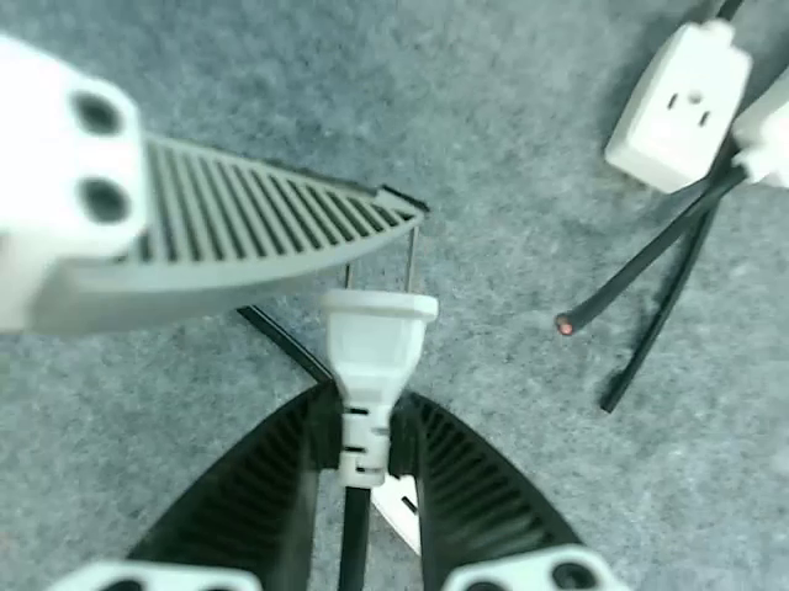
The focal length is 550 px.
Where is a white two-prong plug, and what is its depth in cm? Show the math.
Pixel: (371, 336)
Endpoints: (368, 488), (381, 290)
Size in pixels = √((381 − 368)² + (488 − 290)²) = 198 px
Real size ≈ 4.2 cm
Depth = focal length × real size ÷ size in pixels = 550 × 4.2 ÷ 198 = 11.7 cm
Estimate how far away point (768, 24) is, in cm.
21.1
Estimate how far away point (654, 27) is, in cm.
20.6
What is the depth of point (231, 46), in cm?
19.5
